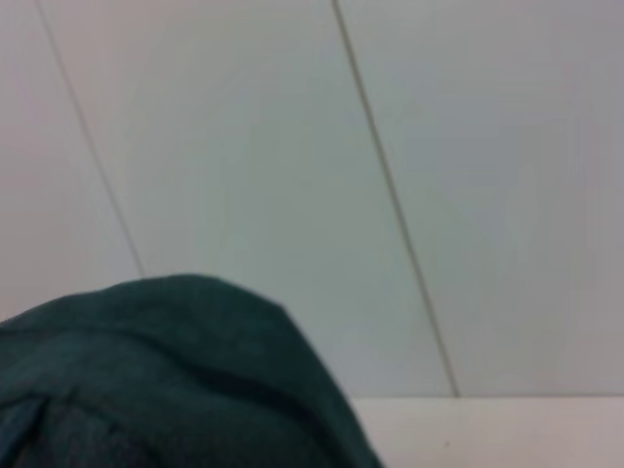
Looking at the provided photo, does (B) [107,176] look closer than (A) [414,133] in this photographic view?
No

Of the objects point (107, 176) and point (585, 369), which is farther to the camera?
point (107, 176)

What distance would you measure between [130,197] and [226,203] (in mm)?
135

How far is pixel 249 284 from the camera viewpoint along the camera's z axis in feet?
1.886

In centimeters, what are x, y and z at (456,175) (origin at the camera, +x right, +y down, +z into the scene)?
(10.0, -4.3, 42.9)

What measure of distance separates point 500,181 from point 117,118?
0.388m

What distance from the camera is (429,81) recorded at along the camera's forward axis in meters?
0.419

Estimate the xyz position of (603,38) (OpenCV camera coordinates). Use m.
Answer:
(0.171, -0.119, 0.359)

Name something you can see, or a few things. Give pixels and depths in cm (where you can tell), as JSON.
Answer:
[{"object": "bag", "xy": [147, 381]}, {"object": "wall", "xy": [245, 146], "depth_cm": 52.4}]

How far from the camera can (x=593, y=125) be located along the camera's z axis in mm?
376

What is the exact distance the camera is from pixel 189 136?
0.556 meters

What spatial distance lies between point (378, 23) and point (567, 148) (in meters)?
0.156

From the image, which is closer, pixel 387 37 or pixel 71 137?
pixel 387 37

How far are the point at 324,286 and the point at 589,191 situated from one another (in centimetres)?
23.2

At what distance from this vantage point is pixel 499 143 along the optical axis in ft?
1.335

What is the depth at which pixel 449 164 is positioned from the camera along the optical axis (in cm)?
42.9

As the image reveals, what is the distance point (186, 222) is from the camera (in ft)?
1.954

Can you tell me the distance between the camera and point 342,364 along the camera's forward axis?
0.542m
